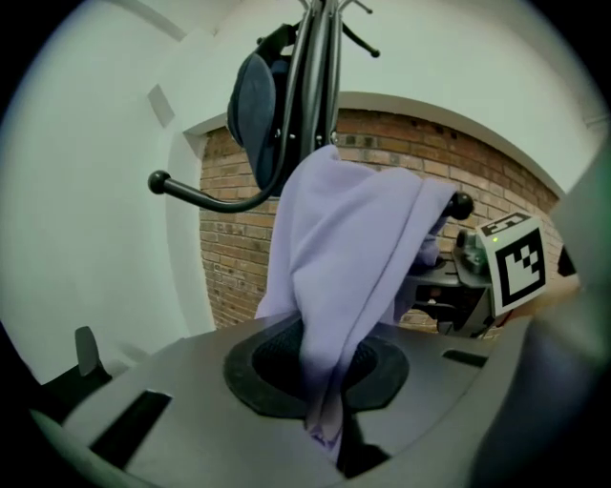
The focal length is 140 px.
(1) Let me know the depth of pixel (248, 172). (Unit: centimetres) Return JSON.
Solution: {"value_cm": 59.9}
(2) Looking at this photo, what's the depth of pixel (345, 137) in centimetres? Return JSON.
Solution: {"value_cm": 46.9}
(3) Between pixel (264, 289) and pixel (389, 168), which is at greater depth? Return JSON.
Solution: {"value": "pixel (264, 289)"}
(4) How far apart, point to point, are pixel (261, 326) and pixel (345, 137) in centimetres? Return JSON.
Solution: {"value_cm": 62.3}
